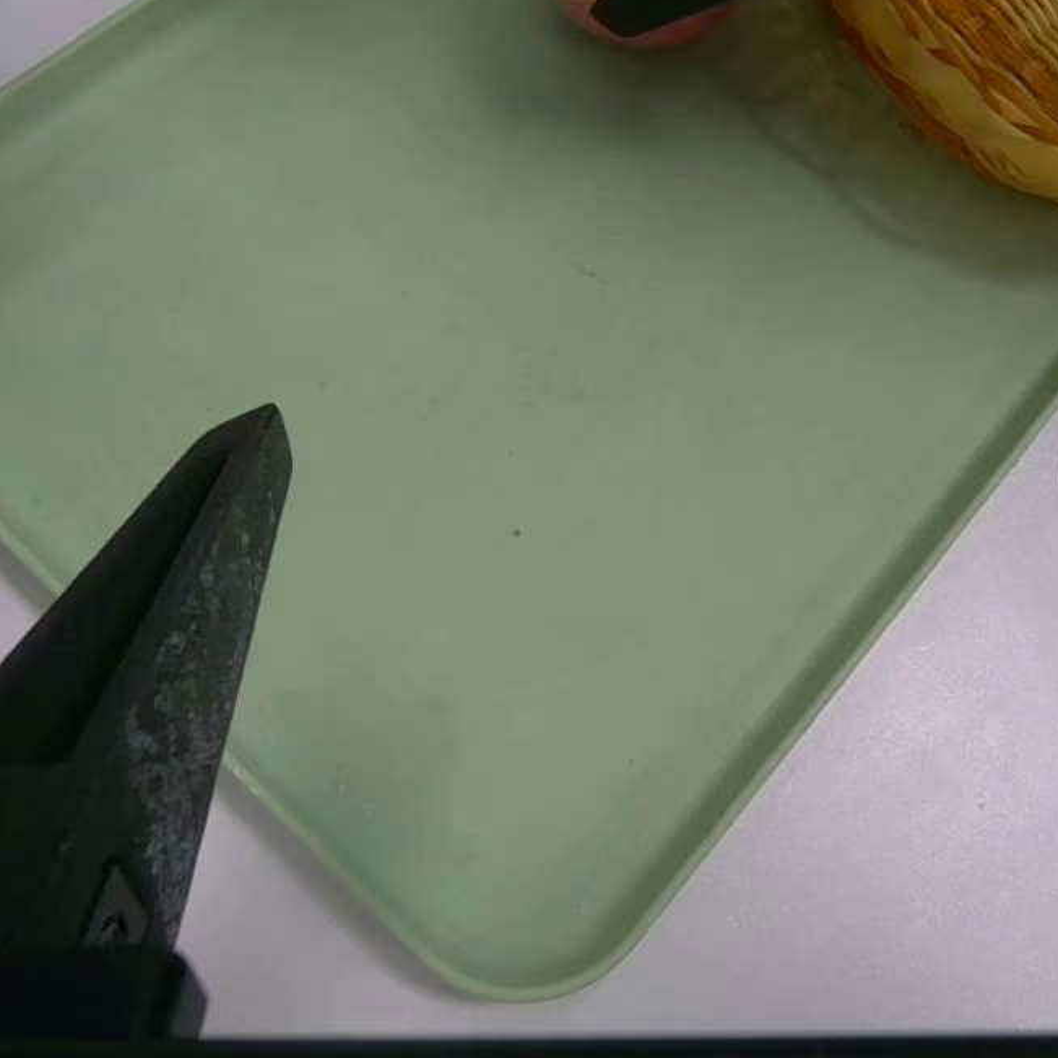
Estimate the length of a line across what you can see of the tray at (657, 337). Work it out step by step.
Actual size ≈ 27.2 cm
Edges: (82, 40), (862, 649)
Apparent size = √((862 − 82)² + (649 − 40)²) = 990 px
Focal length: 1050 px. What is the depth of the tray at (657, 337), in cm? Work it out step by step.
Distance from the camera = focal length × actual size / apparent size = 1050 × 27.2 / 990 = 28.8 cm
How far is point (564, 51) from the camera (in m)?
0.323
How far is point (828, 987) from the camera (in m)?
0.251
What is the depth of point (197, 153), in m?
0.294
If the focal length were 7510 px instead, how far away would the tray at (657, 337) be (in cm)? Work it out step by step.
Distance from the camera = focal length × actual size / apparent size = 7510 × 27.2 / 990 = 206.3 cm
